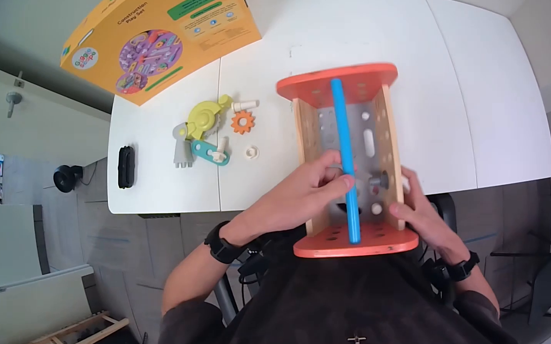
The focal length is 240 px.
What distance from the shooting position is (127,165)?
0.572m

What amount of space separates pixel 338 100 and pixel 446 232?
0.263 metres

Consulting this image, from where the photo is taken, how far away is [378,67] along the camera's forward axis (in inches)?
10.29

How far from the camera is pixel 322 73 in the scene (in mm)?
289

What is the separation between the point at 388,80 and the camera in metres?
0.301

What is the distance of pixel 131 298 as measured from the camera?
4.560 ft

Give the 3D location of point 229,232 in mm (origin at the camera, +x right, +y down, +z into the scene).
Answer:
(-59, 75, 287)

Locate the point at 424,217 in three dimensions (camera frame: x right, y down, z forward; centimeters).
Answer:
(21.8, 6.7, 29.4)

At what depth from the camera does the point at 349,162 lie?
296 millimetres

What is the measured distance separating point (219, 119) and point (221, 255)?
12.71 inches

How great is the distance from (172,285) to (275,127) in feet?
1.222

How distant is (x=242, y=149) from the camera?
51.8 cm

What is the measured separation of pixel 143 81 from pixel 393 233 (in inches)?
25.35

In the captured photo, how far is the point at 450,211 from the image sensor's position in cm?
41.1

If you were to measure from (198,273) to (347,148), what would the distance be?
28.0 centimetres

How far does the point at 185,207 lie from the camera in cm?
54.0

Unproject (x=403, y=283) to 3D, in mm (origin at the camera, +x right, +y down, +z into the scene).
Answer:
(225, 201, 344)

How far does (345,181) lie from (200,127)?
0.364m
